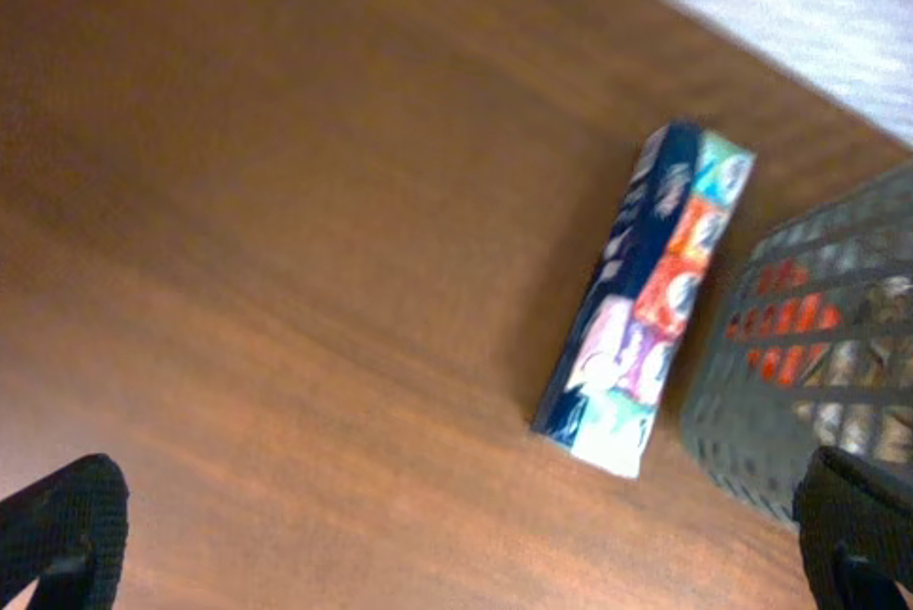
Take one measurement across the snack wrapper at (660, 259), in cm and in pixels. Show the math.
Real span ≈ 26.6 cm
Endpoints: (581, 458), (711, 132)
Apparent span = √((711 - 581)² + (458 - 132)²) = 351 px
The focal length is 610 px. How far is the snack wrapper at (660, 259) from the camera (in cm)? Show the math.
Depth = focal length · real span / apparent span = 610 · 26.6 / 351 = 46.2 cm
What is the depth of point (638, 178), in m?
0.495
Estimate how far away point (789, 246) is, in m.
0.453
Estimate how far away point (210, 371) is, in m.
0.425
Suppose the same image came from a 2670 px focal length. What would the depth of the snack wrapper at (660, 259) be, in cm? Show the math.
Depth = focal length · real span / apparent span = 2670 · 26.6 / 351 = 202.3 cm
